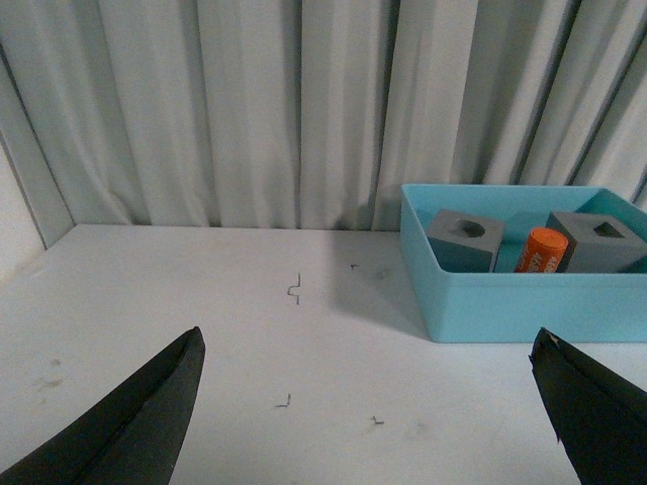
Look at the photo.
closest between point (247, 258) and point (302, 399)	Point (302, 399).
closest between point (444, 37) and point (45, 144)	Point (444, 37).
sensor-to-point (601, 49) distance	0.511 metres.
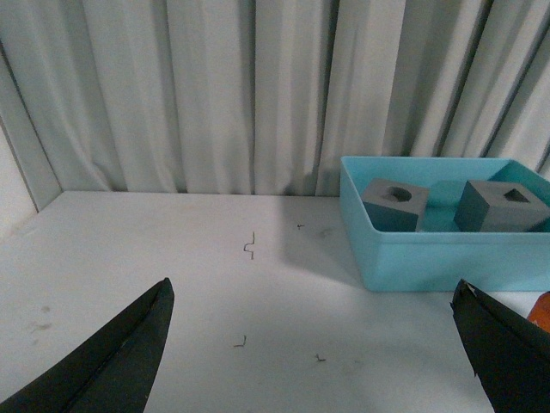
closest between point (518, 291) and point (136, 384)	Point (136, 384).
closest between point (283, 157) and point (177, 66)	Point (177, 66).
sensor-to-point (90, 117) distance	0.594 metres.
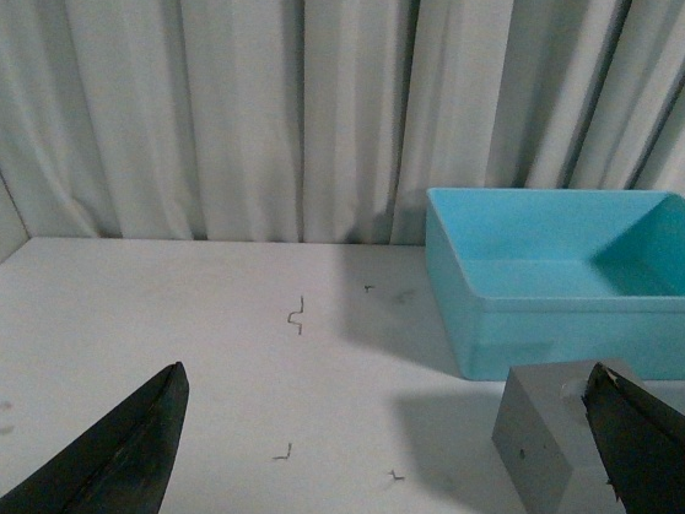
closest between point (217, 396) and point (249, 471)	Point (249, 471).
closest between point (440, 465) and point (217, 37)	Point (440, 465).
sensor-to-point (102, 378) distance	0.448 metres.
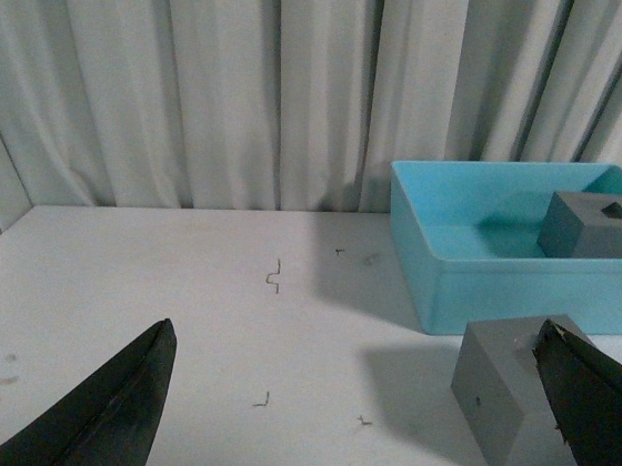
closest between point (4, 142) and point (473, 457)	Point (473, 457).
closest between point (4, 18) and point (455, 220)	Point (4, 18).
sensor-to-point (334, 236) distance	0.618 metres.
